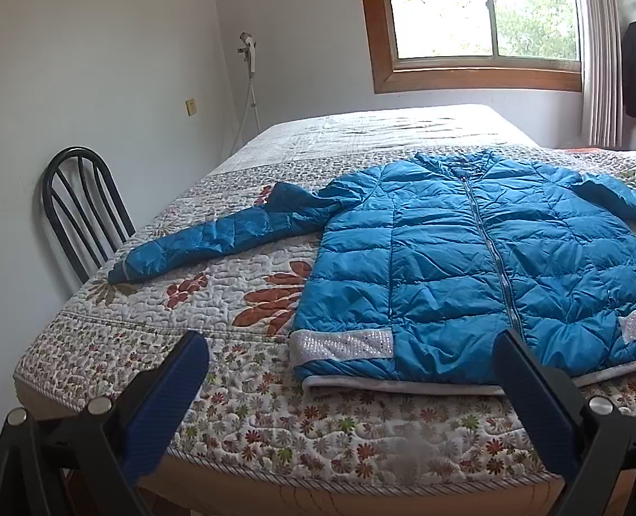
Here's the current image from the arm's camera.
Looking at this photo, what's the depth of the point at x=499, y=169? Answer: That's 60.3 centimetres.
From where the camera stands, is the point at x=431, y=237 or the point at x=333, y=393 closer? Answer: Should be the point at x=333, y=393.
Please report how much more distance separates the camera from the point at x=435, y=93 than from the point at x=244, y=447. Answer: It's 164.6 centimetres deeper.
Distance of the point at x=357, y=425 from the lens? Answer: 26.1 centimetres or so.
